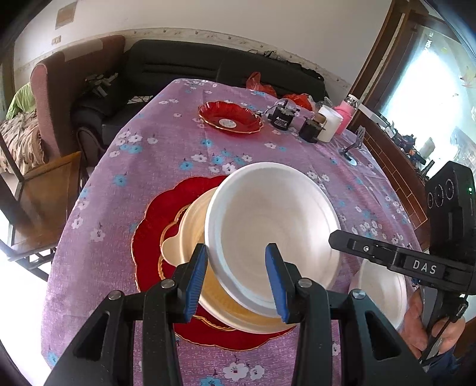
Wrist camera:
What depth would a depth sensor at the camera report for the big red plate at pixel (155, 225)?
About 0.180 m
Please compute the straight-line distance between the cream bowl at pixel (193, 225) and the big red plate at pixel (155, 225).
About 0.066 m
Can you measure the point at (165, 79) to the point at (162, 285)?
About 1.540 m
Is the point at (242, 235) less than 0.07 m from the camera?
No
